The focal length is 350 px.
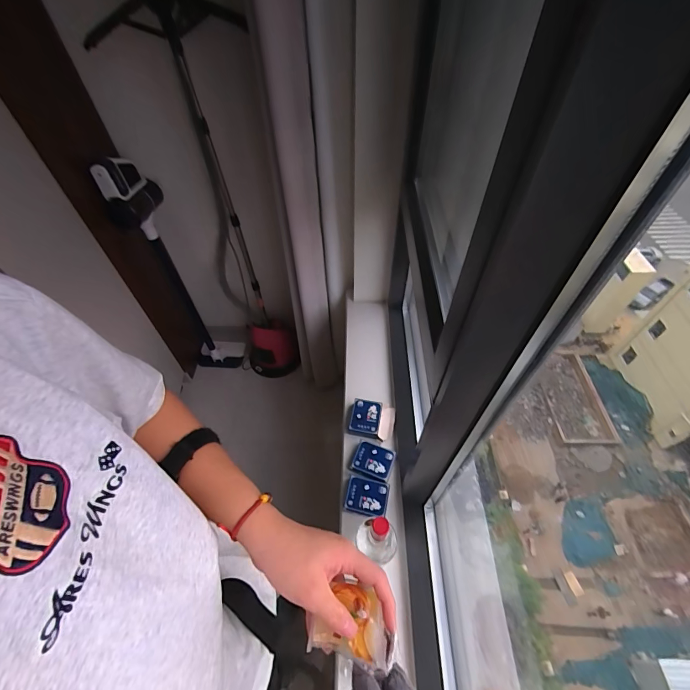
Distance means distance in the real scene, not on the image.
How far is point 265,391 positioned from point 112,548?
1591 mm

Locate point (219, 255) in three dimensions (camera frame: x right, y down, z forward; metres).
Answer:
(-0.524, -0.373, 1.448)

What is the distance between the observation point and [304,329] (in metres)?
1.663

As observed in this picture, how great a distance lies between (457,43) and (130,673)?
101.2 centimetres

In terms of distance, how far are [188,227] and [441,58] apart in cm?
107.8

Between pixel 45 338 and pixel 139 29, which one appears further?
pixel 139 29

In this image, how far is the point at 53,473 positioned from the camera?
207mm

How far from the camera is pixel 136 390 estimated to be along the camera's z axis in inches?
12.84

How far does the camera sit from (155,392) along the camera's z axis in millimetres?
378

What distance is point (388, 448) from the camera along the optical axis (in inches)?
38.18

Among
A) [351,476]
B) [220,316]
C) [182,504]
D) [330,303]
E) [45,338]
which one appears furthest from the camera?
[220,316]

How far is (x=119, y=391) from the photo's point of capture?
12.26 inches

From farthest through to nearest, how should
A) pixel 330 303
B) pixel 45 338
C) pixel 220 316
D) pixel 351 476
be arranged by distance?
pixel 220 316, pixel 330 303, pixel 351 476, pixel 45 338

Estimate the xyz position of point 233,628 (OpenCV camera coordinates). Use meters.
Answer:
(-0.124, 0.315, 0.385)

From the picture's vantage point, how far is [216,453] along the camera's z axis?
38.5 centimetres

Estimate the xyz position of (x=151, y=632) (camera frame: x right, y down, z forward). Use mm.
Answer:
(-140, 207, 250)

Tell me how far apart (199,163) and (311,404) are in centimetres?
112.7

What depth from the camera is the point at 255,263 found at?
4.742 ft

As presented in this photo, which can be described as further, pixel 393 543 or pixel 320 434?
pixel 320 434

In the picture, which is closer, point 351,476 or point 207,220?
point 351,476

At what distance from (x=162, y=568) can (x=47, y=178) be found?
117.8 centimetres

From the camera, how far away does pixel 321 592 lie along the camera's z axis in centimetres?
31.5

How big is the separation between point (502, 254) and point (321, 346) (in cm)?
138.2
